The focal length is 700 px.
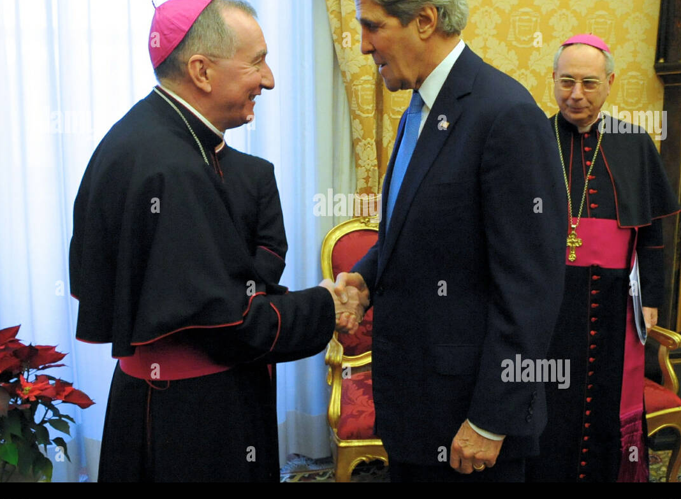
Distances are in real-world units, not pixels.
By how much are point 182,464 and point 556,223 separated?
1210 millimetres

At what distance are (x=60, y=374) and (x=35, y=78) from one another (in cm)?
149

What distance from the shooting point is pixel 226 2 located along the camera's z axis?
2.00 meters

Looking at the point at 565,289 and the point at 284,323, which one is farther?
the point at 565,289

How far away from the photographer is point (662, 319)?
4.14 m

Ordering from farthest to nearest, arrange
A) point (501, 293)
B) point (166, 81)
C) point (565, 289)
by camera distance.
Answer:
point (565, 289) → point (166, 81) → point (501, 293)

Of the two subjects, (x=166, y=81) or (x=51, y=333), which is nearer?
(x=166, y=81)

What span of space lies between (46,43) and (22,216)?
0.85 m

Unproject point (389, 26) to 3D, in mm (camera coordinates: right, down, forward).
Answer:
(130, -588, 1827)

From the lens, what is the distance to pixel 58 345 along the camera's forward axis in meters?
3.56

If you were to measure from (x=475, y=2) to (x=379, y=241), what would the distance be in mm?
2217

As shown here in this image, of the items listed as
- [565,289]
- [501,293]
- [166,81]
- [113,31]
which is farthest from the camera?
[113,31]

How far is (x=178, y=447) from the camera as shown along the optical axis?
1964mm

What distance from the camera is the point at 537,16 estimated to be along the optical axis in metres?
3.92

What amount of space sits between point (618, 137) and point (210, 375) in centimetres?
211

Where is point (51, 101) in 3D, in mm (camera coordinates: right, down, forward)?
(-1418, -727, 3431)

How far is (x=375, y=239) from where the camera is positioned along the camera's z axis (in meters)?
3.70

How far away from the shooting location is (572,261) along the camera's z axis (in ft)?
9.63

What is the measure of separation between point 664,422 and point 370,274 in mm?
1901

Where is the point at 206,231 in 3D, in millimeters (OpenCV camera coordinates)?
(-339, -47, 1776)

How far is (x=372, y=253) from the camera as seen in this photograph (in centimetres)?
245

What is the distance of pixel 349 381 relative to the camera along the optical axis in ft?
11.5

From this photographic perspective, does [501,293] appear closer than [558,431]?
Yes
